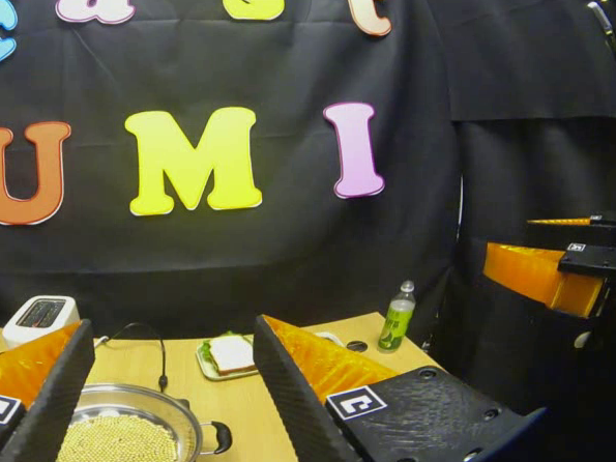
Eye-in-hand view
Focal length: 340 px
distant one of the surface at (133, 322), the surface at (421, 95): The surface at (421, 95).
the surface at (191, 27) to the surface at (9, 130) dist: 21.6 inches.
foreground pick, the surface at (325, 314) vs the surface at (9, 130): The surface at (9, 130).
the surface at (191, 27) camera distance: 25.2 inches.
